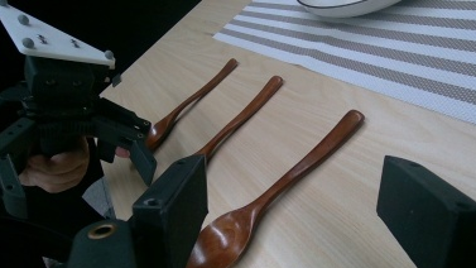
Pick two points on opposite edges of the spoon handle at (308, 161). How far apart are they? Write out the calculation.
Real size ~ 11.1 cm
Opposite edges: (255, 212), (360, 113)
Size in the image = sqrt((360 - 255)**2 + (212 - 113)**2) = 144 px
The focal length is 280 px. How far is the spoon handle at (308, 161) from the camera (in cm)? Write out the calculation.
Distance = focal length * real size / size in the image = 280 * 11.1 / 144 = 21.6 cm
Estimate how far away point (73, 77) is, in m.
0.23
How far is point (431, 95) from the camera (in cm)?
20.2
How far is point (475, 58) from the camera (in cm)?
20.2
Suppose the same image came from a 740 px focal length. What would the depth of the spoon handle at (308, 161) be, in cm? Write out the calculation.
Distance = focal length * real size / size in the image = 740 * 11.1 / 144 = 57.0 cm
